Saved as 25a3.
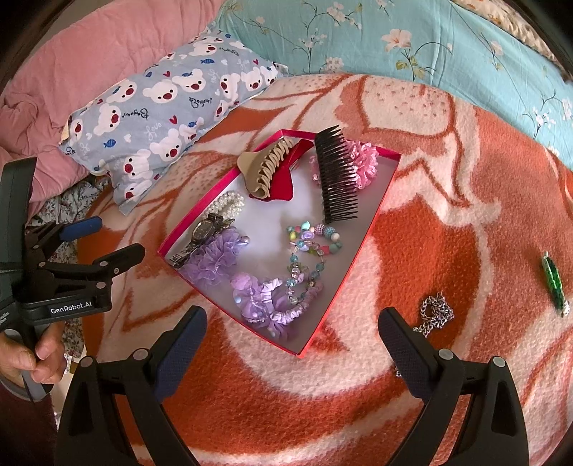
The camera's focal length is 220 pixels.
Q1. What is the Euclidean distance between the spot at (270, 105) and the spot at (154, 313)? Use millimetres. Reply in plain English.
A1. Going straight from the spot at (270, 105) to the spot at (154, 313) covers 486 mm.

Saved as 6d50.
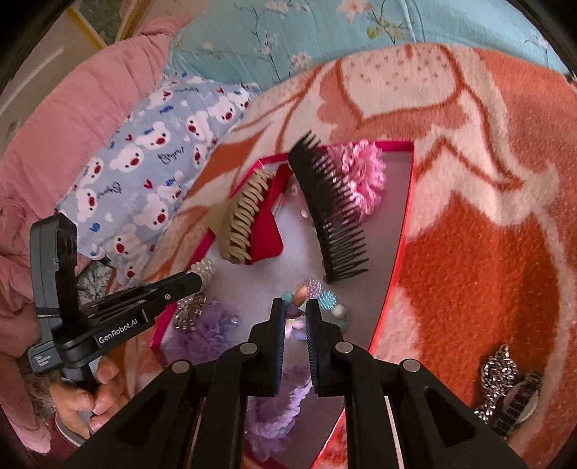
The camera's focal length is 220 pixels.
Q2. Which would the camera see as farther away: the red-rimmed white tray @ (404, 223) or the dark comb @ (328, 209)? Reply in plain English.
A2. Checking the red-rimmed white tray @ (404, 223) against the dark comb @ (328, 209), the farther from the camera turns out to be the dark comb.

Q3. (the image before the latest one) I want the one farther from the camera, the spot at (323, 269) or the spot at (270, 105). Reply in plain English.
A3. Seen from the camera, of the spot at (323, 269) and the spot at (270, 105) the further one is the spot at (270, 105).

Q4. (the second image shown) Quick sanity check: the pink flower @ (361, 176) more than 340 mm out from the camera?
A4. No.

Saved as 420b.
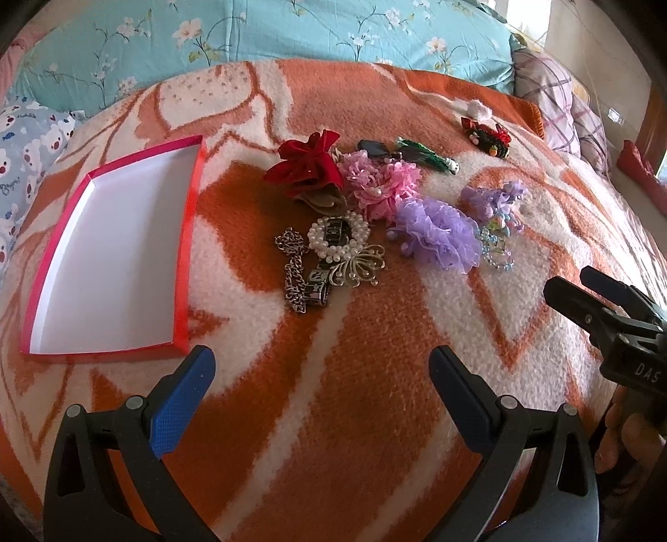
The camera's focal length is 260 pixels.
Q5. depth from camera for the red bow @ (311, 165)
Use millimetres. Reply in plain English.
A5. In camera coordinates, the red bow @ (311, 165) has a depth of 226 mm.

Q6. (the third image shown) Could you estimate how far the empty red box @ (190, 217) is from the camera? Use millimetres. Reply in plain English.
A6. The camera depth at the empty red box @ (190, 217) is 217 mm.

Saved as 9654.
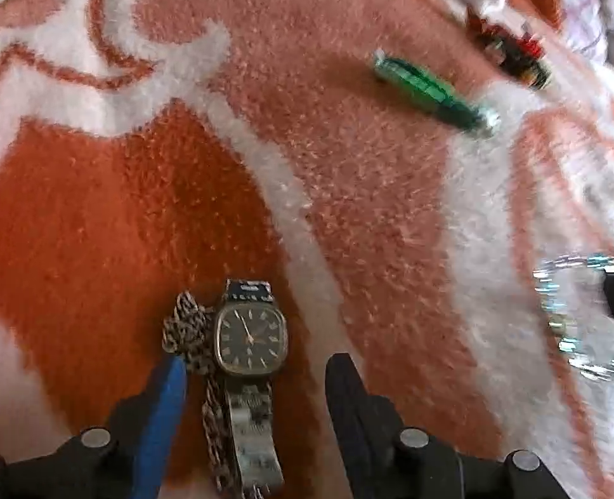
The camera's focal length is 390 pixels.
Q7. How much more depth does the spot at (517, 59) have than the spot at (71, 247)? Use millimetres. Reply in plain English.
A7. Relative to the camera, the spot at (517, 59) is deeper than the spot at (71, 247) by 141 mm.

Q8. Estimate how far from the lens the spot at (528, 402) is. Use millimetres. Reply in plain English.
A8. The distance from the camera to the spot at (528, 402) is 139 mm.

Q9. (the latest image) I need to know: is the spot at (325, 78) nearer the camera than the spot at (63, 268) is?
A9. No.

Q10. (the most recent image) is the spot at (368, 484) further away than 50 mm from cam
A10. Yes.

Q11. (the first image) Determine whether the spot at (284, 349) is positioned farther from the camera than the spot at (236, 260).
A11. No.

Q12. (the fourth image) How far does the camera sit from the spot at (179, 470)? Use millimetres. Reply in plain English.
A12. The photo places the spot at (179, 470) at a depth of 119 mm.

